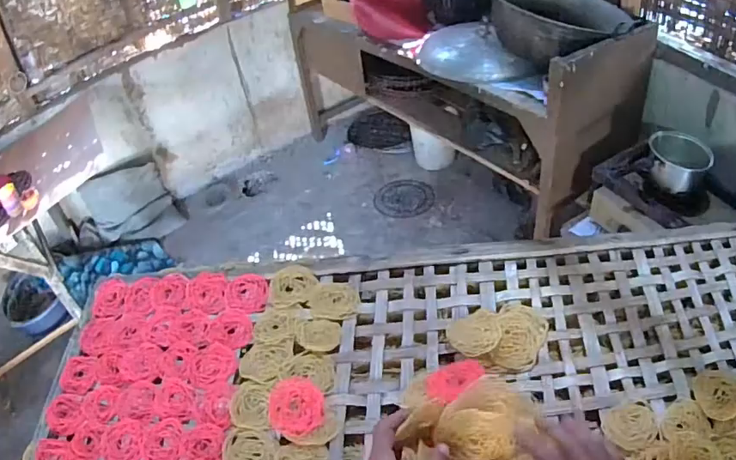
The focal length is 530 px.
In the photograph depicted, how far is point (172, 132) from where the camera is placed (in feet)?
7.198

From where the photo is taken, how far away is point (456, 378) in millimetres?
569

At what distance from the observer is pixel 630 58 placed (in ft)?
4.133

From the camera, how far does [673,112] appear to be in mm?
1420

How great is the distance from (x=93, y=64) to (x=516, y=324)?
1.976 metres

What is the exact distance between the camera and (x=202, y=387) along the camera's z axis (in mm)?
626

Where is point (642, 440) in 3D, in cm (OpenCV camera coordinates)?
(28.9, 22.8, 47.8)

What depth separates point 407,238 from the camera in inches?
78.92

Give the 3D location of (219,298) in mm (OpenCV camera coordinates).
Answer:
(-216, 96, 733)

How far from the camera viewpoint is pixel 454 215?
207.1 centimetres

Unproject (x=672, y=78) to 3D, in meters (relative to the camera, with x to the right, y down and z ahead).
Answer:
(0.936, -0.496, 1.405)

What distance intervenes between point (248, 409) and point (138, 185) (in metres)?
1.777

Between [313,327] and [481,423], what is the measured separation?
0.909 feet

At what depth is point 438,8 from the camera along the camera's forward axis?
5.453ft

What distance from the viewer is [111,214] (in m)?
2.058
